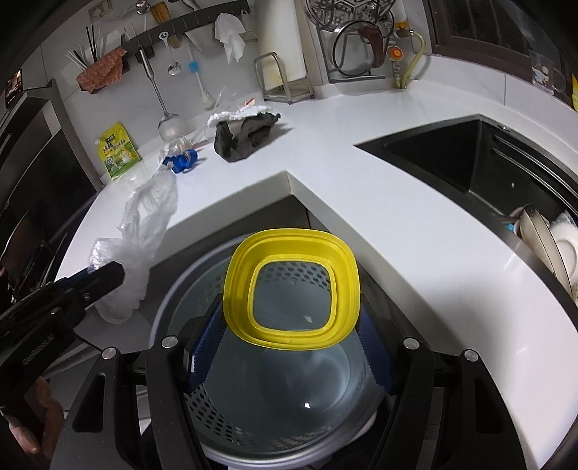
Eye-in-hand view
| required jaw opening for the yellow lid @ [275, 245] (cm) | 7.3 |
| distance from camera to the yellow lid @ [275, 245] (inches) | 5.4 |
